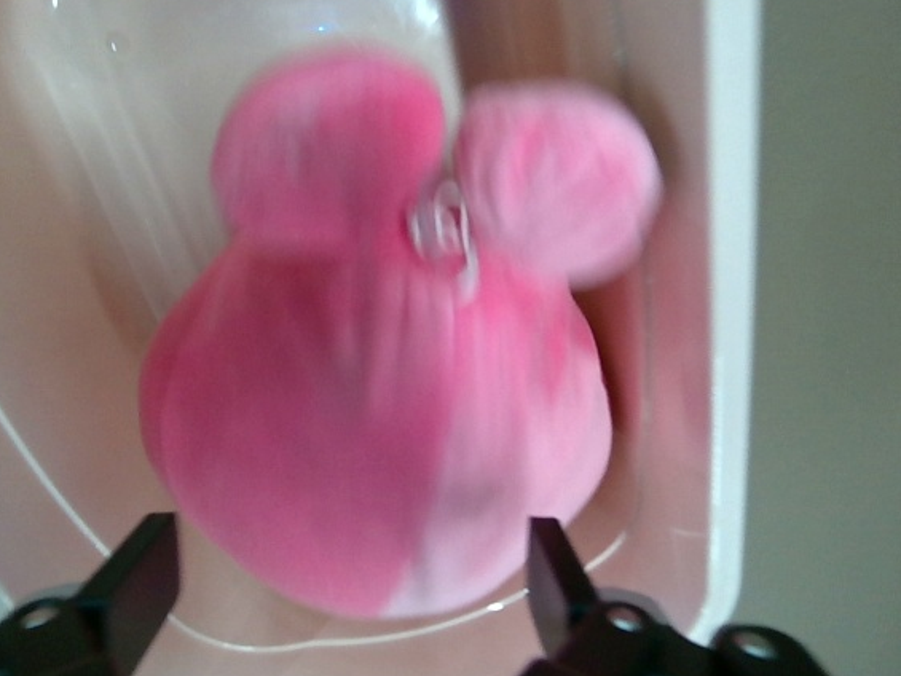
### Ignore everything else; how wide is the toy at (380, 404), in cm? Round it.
14

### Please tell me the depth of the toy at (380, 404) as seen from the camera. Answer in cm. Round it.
18

